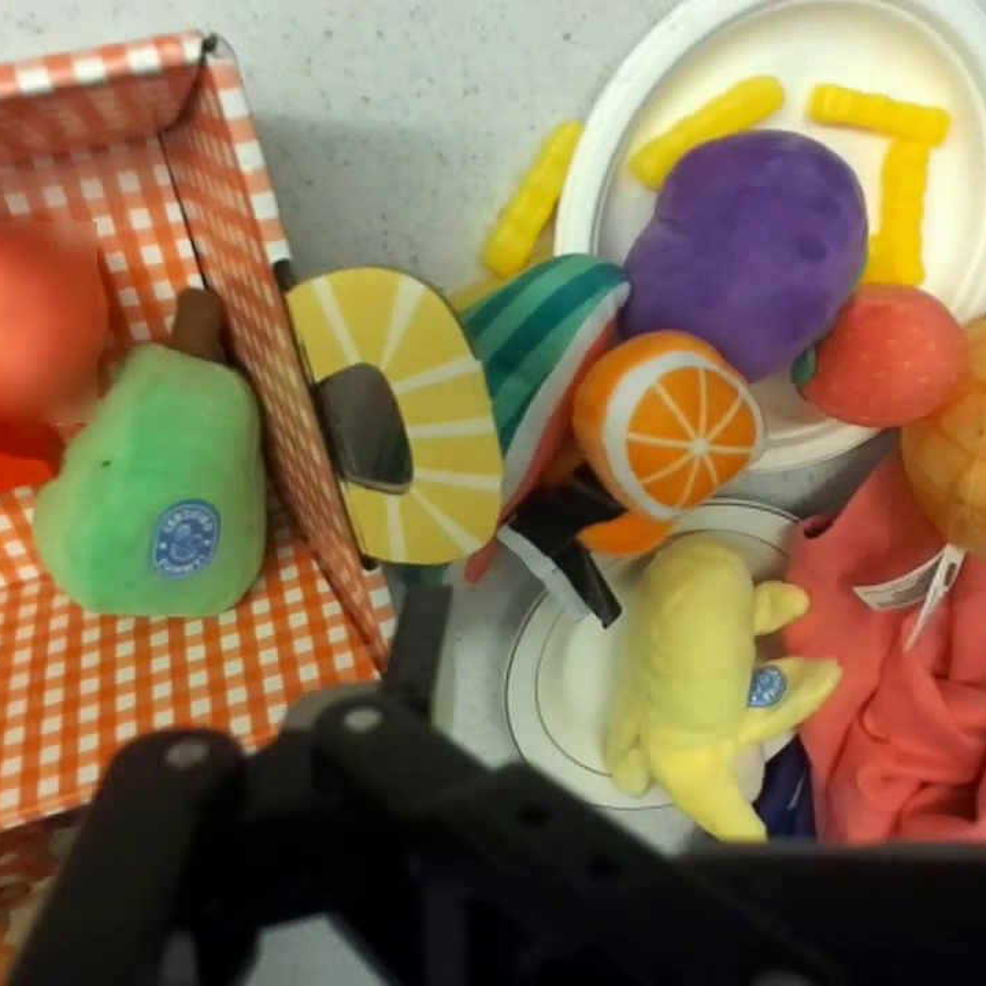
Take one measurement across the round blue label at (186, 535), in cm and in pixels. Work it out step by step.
True size ≈ 2.4 cm
Edge pixels: (179, 578), (193, 499)
Size in pixels = sqrt((193 - 179)^2 + (578 - 499)^2) = 80 px
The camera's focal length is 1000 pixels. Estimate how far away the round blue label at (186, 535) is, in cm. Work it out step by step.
Distance = focal length * true size / size in pixels = 1000 * 2.4 / 80 = 30.0 cm
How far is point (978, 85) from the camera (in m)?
0.341
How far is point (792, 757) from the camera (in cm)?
45.2
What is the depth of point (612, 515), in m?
0.332
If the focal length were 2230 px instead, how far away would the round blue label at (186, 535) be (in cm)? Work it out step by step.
Distance = focal length * true size / size in pixels = 2230 * 2.4 / 80 = 66.9 cm
